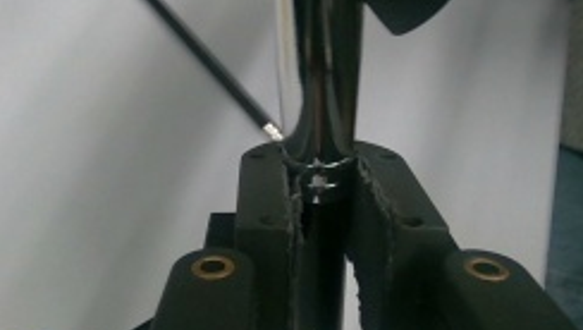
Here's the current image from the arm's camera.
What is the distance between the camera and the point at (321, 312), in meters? 0.108 meters
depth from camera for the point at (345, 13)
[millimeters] 76 millimeters
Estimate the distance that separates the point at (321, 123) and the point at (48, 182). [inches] 5.9 inches
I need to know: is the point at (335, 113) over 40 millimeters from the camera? Yes
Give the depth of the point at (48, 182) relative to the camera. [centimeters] 20.0 centimeters
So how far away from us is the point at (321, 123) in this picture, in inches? 3.5 inches
